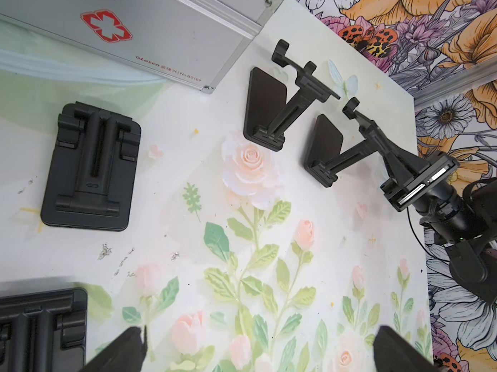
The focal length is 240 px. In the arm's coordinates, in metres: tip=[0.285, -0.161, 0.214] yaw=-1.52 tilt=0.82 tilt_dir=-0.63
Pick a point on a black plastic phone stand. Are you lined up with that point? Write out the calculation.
Black plastic phone stand: pixel (89, 189)
Where the gripper would land if it went straight down: (157, 276)
Gap right in the picture ≈ -0.068 m
Gap up in the picture ≈ 0.083 m
Picture right, in the arm's axes = (cos(yaw), sin(yaw)) = (cos(-1.52), sin(-1.52)) = (0.051, -0.999)
Picture up, in the arm's axes = (-sin(yaw), cos(yaw)) = (0.999, 0.051)
Move = gap right × picture right + gap up × picture up = -0.068 × (0.051, -0.999) + 0.083 × (0.999, 0.051) = (0.079, 0.072) m
New position = tip + move = (0.285, -0.161) + (0.079, 0.072) = (0.364, -0.089) m
Length of the move = √(0.079² + 0.072²) = 0.107 m
Lined up (within 0.02 m)? 0.107 ≥ 0.02, so no
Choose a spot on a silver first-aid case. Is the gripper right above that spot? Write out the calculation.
Silver first-aid case: pixel (184, 39)
Where the gripper would land if it went straight down: (157, 276)
Gap right in the picture ≈ 0.003 m
Gap up in the picture ≈ 0.228 m
Picture right, in the arm's axes = (cos(yaw), sin(yaw)) = (cos(-1.52), sin(-1.52)) = (0.051, -0.999)
Picture up, in the arm's axes = (-sin(yaw), cos(yaw)) = (0.999, 0.051)
Move = gap right × picture right + gap up × picture up = 0.003 × (0.051, -0.999) + 0.228 × (0.999, 0.051) = (0.228, 0.009) m
New position = tip + move = (0.285, -0.161) + (0.228, 0.009) = (0.513, -0.152) m
Length of the move = √(0.228² + 0.009²) = 0.228 m
Lined up (within 0.02 m)? 0.228 ≥ 0.02, so no
